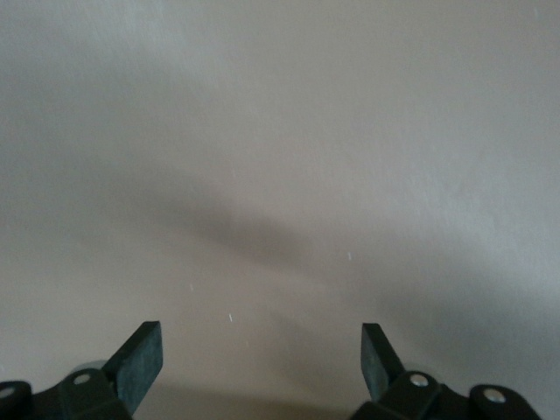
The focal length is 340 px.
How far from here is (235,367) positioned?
0.251 metres

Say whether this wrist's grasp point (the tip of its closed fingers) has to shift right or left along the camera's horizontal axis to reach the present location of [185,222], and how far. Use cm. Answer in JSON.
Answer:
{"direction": "left", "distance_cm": 5.5}

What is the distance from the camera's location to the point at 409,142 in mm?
217

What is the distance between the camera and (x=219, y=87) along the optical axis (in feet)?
0.687

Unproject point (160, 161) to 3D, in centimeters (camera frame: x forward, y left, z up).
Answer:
(21.9, 7.9, 3.4)

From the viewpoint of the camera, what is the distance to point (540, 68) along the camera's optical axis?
208 mm

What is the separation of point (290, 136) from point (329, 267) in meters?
0.092

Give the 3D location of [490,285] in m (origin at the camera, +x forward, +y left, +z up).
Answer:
(0.238, -0.147, -0.051)

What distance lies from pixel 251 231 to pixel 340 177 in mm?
69

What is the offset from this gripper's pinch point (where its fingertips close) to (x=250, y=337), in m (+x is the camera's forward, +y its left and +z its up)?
(0.082, 0.013, -0.028)

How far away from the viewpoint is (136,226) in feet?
0.747

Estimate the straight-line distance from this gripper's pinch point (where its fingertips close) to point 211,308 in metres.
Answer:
0.087

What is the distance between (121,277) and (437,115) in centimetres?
23.7

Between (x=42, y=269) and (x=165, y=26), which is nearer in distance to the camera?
(x=165, y=26)

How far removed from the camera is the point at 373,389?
12.9 cm

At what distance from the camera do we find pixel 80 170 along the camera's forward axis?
0.720 ft

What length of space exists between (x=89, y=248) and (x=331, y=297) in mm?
171

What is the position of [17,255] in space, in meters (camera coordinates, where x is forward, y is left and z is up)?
(0.232, 0.183, -0.029)

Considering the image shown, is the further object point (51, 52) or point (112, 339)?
point (112, 339)

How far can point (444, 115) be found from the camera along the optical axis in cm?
21.3

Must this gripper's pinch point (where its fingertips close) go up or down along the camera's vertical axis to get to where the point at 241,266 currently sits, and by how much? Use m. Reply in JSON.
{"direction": "up", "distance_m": 0.026}

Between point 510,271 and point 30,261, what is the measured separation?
335 mm

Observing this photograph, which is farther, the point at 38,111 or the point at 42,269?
the point at 42,269

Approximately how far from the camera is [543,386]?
0.256 meters

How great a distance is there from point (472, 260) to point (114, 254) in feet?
0.812
